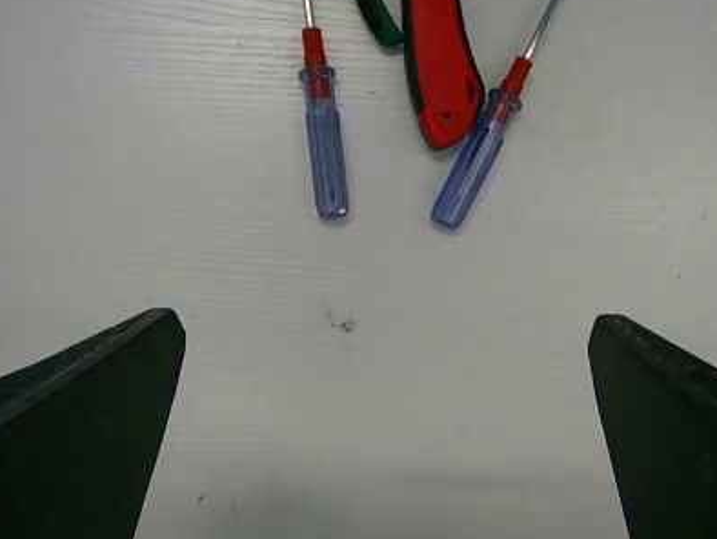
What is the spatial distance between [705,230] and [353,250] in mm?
205

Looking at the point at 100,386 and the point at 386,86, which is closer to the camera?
the point at 100,386

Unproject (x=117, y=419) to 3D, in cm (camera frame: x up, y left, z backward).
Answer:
(-2.5, 4.0, -12.3)

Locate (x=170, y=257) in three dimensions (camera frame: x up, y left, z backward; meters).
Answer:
(0.007, 0.100, -0.388)

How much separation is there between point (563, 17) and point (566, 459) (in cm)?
25.2

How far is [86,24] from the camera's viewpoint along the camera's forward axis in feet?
1.250

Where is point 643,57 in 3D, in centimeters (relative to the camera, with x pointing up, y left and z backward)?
(12.2, -16.4, -39.4)

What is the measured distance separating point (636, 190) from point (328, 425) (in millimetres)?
219

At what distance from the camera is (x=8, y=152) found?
38.2 cm

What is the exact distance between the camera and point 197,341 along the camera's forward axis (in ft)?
1.281

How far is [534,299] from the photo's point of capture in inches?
15.62

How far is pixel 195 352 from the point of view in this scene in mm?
391

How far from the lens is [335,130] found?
0.379 m

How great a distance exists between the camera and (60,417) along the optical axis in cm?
10.4

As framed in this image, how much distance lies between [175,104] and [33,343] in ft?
0.480

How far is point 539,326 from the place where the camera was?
15.66 inches

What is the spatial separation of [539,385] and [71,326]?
25.7 cm

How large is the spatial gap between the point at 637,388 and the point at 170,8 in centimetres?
34.2

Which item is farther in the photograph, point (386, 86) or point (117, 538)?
point (386, 86)

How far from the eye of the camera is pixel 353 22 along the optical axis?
0.386m

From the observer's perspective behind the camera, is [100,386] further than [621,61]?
No
